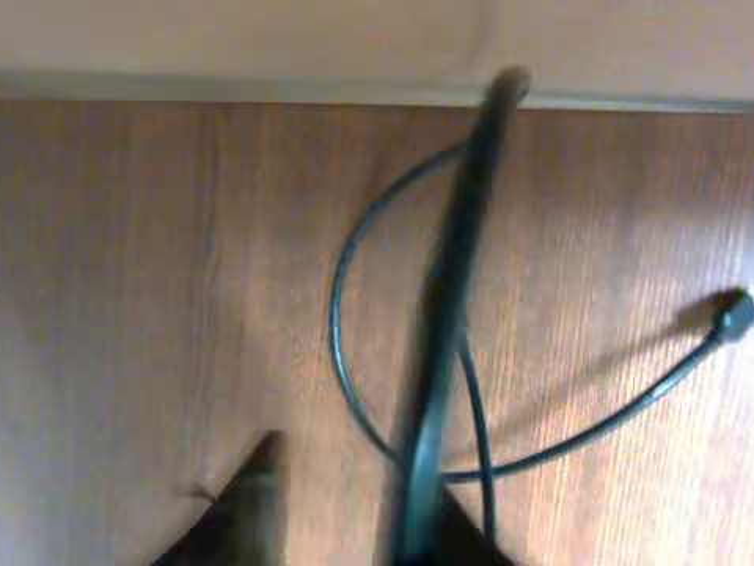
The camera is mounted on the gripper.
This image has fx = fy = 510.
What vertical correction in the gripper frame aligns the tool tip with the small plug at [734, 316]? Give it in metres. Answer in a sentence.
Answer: The TCP, moving up or down in the end effector's frame to center on the small plug at [734, 316], needs to go 0.041 metres down.
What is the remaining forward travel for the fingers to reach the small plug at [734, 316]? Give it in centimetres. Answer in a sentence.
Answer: Moving straight along its axis, the tool tip reaches the level of the small plug at [734, 316] after 13.5 centimetres.
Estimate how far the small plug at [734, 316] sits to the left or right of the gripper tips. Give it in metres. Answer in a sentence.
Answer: Relative to the jaws, the side-to-side position of the small plug at [734, 316] is 0.183 metres right.
